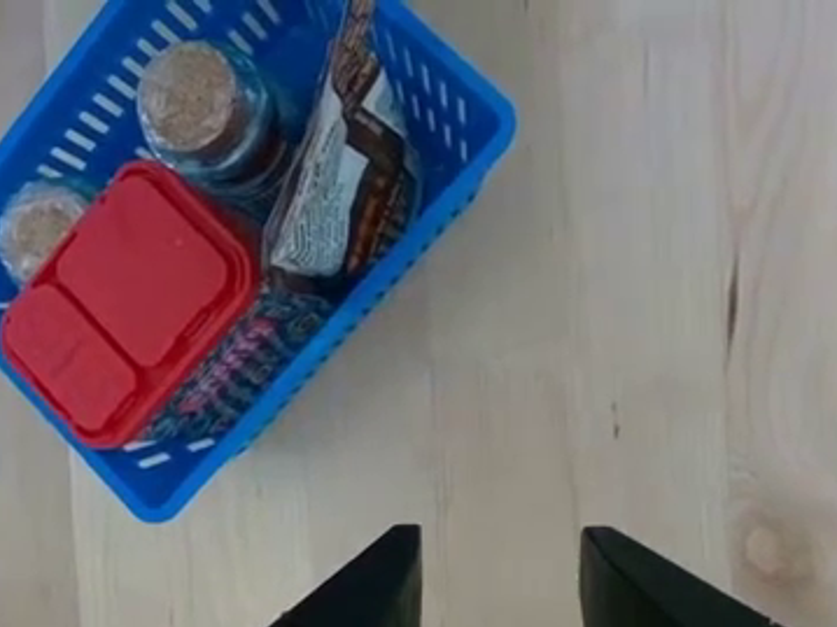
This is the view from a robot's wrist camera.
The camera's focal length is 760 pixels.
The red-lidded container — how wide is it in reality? 4.6 centimeters
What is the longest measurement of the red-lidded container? 6.6 centimeters
